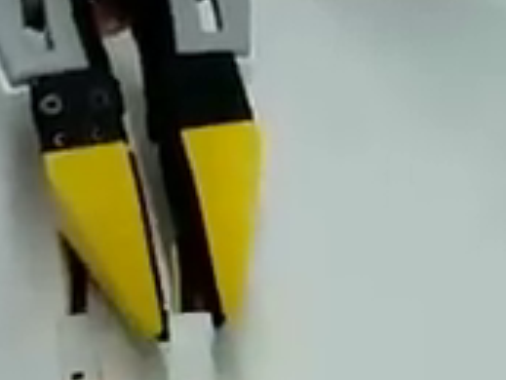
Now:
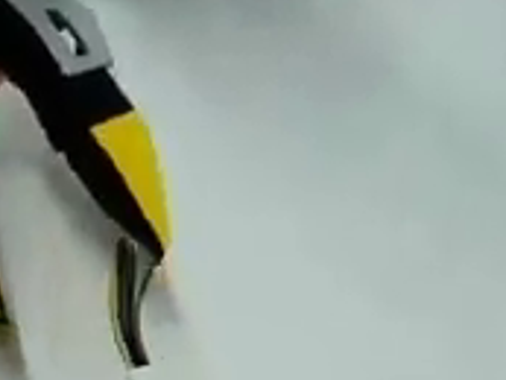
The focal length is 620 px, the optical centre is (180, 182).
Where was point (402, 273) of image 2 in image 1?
out of view
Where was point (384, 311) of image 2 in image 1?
out of view
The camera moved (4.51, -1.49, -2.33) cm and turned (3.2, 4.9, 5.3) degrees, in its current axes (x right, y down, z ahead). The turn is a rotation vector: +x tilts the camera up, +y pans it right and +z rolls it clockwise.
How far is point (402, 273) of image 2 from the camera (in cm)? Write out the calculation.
Match in image 1: out of view, so can't triangulate
Estimated depth ≈ 23.2 cm
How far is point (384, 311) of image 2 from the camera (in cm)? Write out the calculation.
Match in image 1: out of view, so can't triangulate
Estimated depth ≈ 21.7 cm
